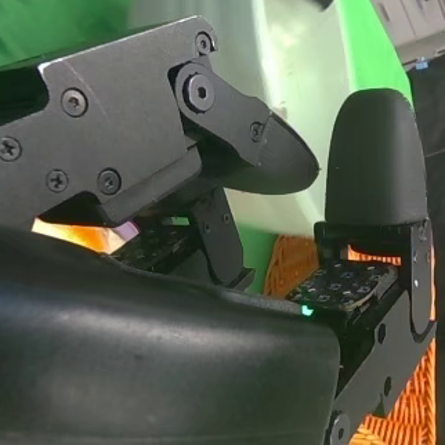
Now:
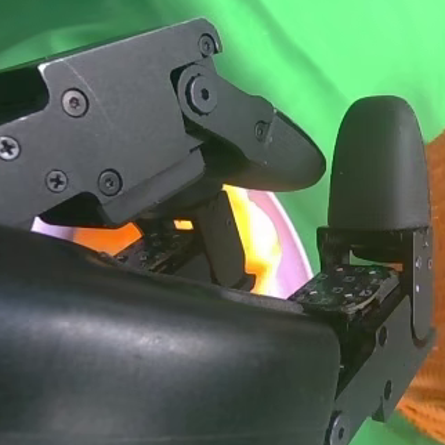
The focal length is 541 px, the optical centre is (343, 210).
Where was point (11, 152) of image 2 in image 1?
on the gripper
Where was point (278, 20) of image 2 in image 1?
hidden
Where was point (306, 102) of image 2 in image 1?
hidden
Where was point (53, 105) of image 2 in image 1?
on the gripper
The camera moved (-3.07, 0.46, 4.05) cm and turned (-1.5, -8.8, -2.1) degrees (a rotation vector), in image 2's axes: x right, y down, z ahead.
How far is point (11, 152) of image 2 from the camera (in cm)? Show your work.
In image 1: it moves with the camera, so can't triangulate
Estimated depth ≈ 8.0 cm
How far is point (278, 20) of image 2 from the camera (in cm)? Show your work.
In image 1: hidden, so can't triangulate
Estimated depth ≈ 33.5 cm
